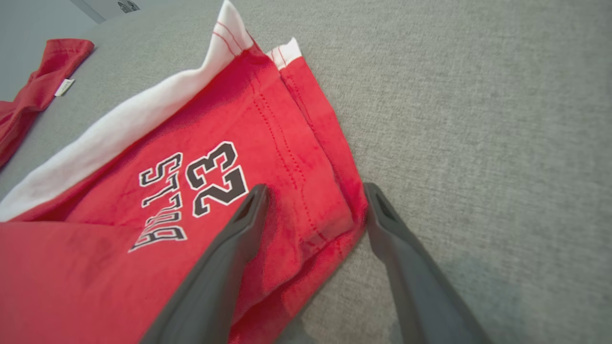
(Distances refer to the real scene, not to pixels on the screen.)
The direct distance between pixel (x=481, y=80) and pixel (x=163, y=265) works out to 161 mm.
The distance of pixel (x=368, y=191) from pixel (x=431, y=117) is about 47 mm.
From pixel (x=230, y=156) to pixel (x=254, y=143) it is 14 mm.
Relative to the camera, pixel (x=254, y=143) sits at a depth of 121 mm.
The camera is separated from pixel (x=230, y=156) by 123 mm.
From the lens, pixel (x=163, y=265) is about 96 mm away.
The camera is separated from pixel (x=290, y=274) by 88 mm.
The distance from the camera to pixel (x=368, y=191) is 95 mm.
